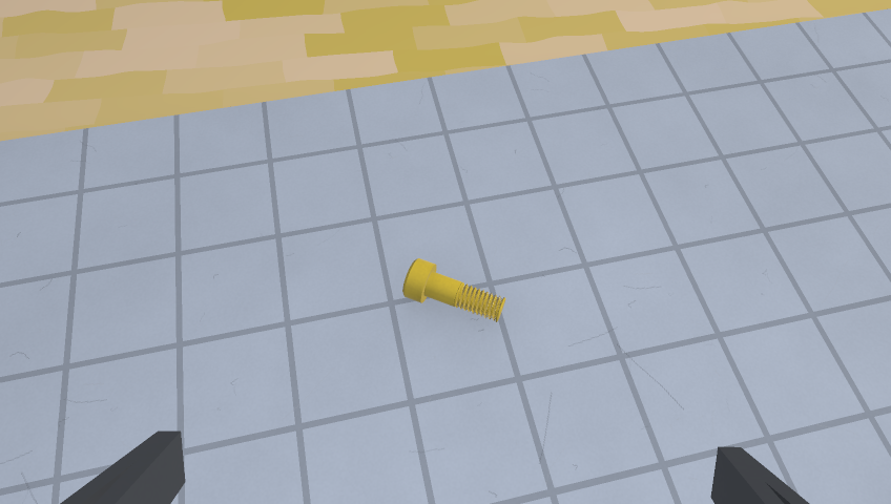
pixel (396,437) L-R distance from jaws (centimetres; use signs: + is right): -1.5
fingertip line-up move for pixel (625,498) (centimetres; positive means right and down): +4.6, +4.1
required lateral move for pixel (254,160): left
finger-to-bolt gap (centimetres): 7.9
